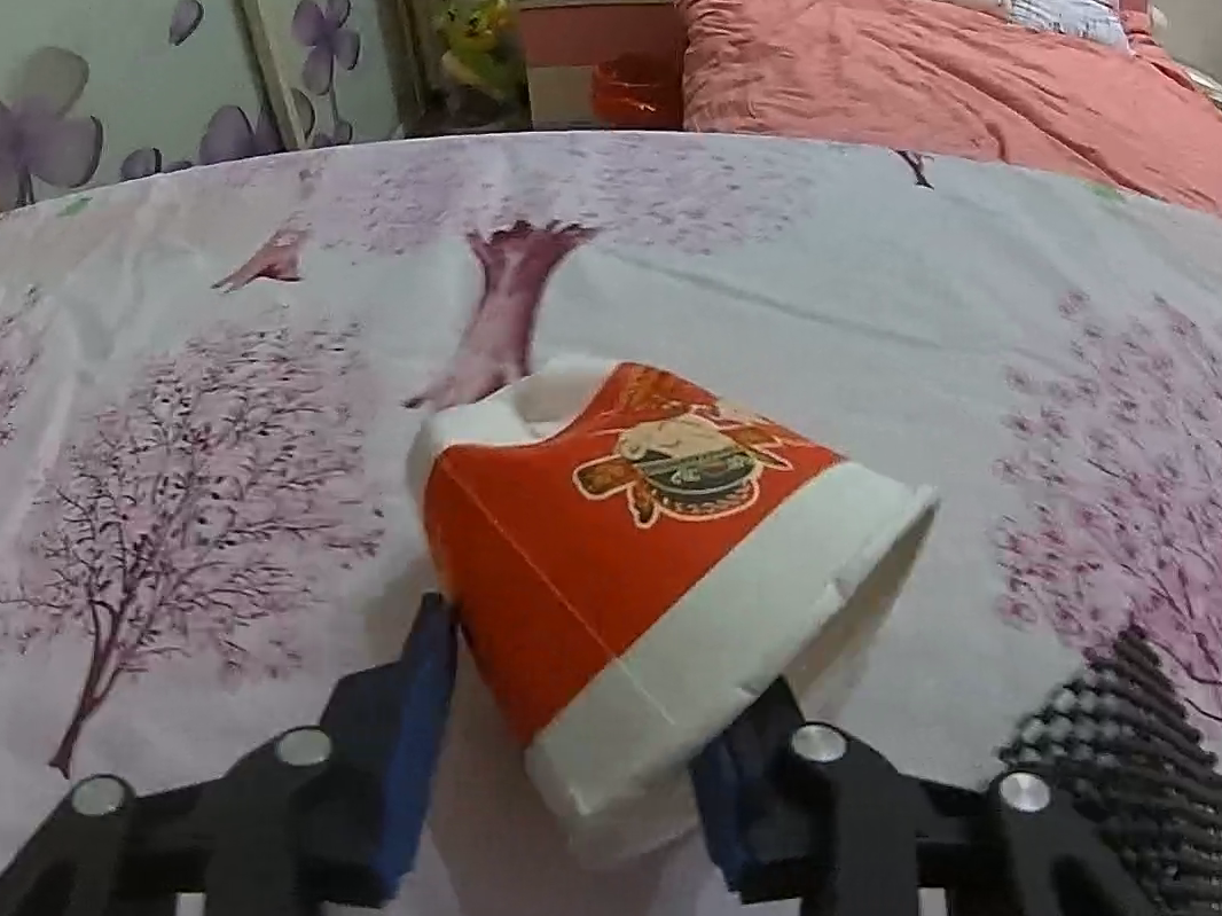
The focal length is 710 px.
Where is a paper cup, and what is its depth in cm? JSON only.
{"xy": [640, 548], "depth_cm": 9.7}
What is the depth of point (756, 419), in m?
0.120
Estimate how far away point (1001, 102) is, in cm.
97.9
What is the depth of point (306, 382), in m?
0.196
